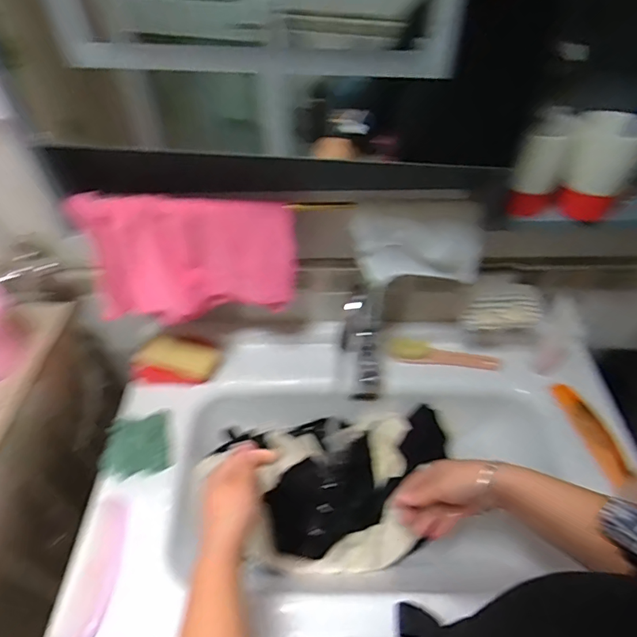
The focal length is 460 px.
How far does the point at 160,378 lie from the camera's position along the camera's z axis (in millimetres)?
805

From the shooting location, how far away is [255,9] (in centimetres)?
150.9

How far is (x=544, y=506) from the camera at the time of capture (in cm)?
50.1

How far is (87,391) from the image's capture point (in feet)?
2.681

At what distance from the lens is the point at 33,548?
0.678 metres

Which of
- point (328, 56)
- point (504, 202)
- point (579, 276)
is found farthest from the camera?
point (328, 56)

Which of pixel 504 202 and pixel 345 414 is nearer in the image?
pixel 504 202

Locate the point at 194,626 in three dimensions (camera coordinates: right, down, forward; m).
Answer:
(-0.100, 0.249, 0.374)

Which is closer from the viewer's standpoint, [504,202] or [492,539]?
[504,202]

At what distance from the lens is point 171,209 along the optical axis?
57.2 cm

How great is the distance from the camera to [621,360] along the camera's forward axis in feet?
3.010

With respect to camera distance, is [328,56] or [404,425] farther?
[328,56]

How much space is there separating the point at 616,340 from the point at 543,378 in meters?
0.223

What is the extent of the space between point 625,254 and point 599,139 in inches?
13.46

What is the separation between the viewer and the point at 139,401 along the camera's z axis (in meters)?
0.797

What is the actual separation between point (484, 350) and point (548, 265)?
181mm

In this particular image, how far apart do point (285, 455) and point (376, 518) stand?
0.173 meters

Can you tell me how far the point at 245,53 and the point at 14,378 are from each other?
4.803ft

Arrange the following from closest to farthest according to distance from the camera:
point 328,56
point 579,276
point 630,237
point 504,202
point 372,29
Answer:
1. point 504,202
2. point 630,237
3. point 579,276
4. point 372,29
5. point 328,56

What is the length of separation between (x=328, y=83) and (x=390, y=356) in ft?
3.614

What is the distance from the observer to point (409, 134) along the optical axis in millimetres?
890

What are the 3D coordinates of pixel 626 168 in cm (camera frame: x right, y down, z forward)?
(36.9, -18.0, 55.4)

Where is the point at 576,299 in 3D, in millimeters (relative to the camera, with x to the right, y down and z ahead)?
(455, -34, 815)
